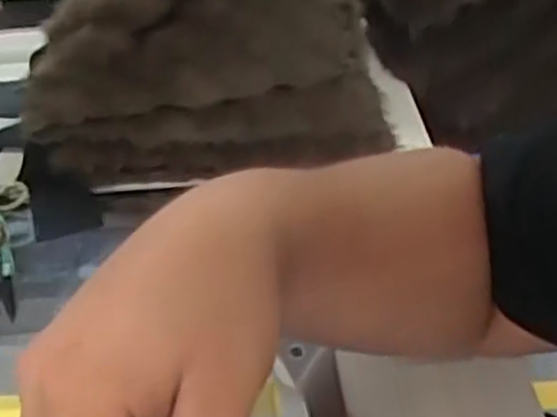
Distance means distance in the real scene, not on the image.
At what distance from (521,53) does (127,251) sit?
1.609ft

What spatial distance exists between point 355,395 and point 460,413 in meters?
0.060

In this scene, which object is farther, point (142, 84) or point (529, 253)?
point (142, 84)

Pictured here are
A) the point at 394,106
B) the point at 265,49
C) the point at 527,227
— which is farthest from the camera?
the point at 394,106

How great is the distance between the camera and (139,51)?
0.587m

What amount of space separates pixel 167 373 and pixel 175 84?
0.376 m

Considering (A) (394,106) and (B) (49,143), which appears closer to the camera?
(B) (49,143)

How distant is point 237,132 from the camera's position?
59.4 cm

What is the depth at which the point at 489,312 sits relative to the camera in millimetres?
433

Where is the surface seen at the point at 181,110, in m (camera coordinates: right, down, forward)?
(-0.074, -0.075, 0.581)

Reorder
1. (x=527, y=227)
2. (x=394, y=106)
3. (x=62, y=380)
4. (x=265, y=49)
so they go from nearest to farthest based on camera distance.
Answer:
1. (x=62, y=380)
2. (x=527, y=227)
3. (x=265, y=49)
4. (x=394, y=106)

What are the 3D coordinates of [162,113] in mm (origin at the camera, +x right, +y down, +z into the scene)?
(-89, -72, 578)

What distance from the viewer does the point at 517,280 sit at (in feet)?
1.348

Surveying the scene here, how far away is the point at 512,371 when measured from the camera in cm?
47.6

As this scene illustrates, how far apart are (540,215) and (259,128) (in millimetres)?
252

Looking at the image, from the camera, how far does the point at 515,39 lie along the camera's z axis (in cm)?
67.0

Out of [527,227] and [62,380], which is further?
[527,227]

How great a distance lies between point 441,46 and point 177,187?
27.3 centimetres

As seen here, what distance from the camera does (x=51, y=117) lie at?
59.7cm

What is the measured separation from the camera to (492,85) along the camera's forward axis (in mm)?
677

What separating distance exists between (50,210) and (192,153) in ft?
0.397

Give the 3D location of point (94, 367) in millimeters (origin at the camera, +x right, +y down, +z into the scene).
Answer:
(-55, 48, 230)

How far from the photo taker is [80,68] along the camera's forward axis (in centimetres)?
59.2
